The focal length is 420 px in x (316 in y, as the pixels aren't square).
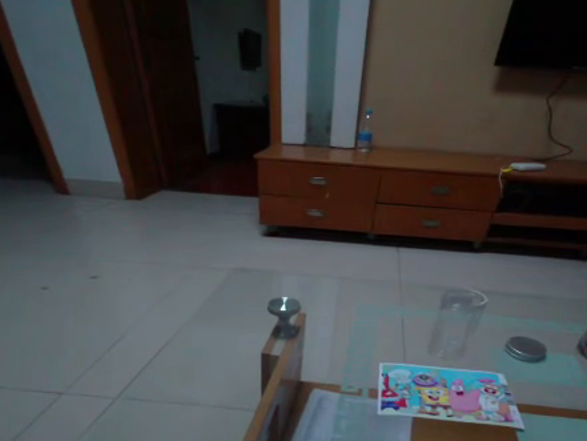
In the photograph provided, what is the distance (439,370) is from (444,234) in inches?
53.48

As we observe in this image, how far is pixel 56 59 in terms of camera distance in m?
2.112

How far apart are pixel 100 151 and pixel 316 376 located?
6.469 ft

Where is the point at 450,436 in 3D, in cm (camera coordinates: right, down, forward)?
(36.3, 66.0, 81.8)

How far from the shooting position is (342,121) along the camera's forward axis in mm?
1895

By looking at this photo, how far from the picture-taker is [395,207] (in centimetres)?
170.1

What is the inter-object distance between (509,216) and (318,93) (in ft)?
3.364

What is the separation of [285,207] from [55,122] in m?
1.241

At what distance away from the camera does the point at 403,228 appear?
174.3 cm

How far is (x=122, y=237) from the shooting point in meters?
1.929

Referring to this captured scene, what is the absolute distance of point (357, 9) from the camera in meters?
1.769

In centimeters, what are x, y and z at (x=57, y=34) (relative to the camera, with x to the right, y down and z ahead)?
(-92.5, -94.9, 205.8)

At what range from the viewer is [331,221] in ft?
5.756

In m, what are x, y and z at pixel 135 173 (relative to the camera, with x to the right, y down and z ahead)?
(-0.797, -0.291, 2.391)

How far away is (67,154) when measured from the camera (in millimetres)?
2324

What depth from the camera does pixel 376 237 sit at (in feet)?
5.888
